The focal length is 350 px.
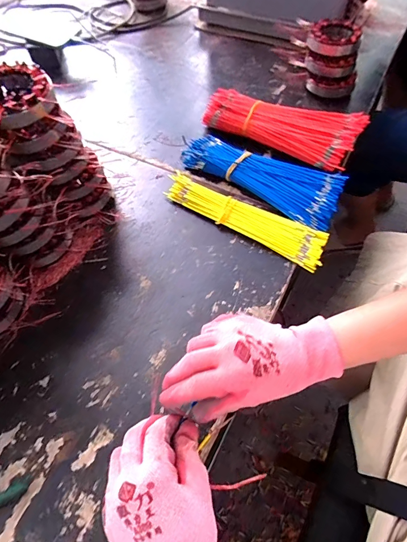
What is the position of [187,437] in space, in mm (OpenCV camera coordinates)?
(-14, 145, 311)

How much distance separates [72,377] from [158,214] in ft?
0.82

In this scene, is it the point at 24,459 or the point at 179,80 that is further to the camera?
the point at 179,80

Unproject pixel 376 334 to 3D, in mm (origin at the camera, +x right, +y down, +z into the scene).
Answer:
(165, 61, 338)

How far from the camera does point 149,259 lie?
481mm

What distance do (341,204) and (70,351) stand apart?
0.86m

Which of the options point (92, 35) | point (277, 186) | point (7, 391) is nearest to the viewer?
point (7, 391)

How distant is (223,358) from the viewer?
0.29 metres

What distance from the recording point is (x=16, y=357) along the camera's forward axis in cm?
41.7

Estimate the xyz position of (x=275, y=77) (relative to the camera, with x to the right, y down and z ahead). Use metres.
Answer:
(0.138, -0.373, 0.680)

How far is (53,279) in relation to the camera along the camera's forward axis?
1.548 ft

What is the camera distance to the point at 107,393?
1.267 feet

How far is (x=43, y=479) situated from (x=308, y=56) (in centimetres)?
72.3

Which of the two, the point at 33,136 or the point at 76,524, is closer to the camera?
the point at 76,524

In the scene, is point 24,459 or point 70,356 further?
point 70,356

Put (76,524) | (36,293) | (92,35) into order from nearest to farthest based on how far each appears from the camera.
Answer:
(76,524) → (36,293) → (92,35)

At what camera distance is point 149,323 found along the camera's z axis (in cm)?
43.0

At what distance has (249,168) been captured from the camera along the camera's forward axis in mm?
523

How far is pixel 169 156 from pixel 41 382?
386mm

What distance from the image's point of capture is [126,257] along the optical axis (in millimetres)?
485

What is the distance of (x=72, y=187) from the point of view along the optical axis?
0.48 meters

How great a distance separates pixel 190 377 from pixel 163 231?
0.26 meters

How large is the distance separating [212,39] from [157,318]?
67.8 cm
